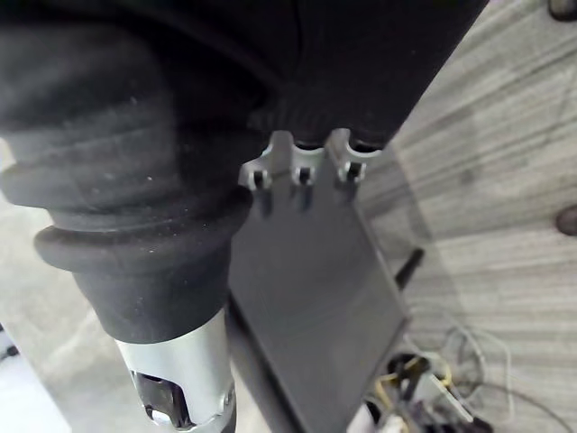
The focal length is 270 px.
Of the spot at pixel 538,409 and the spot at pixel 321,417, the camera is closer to the spot at pixel 321,417.
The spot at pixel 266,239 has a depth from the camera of 0.362 m.
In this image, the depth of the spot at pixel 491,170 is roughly 0.541 m.
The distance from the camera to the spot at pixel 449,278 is 0.695 m.
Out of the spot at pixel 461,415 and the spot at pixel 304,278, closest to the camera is the spot at pixel 304,278.
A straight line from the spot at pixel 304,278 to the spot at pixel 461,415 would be 0.822 m long.
